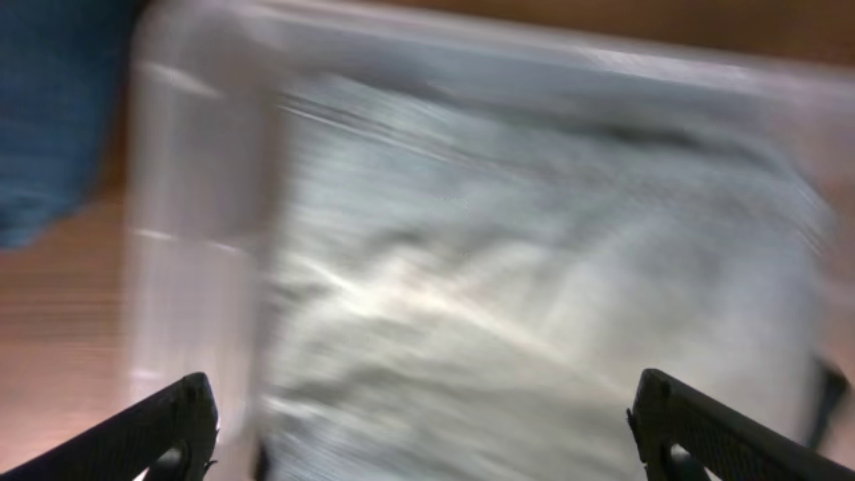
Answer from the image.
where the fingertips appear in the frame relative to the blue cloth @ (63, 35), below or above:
Below.
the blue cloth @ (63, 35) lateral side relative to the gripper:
Left.
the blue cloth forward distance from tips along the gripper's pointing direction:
17.3 cm.
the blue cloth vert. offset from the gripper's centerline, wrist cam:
Up by 7.0 cm.
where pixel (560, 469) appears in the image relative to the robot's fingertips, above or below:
Below.
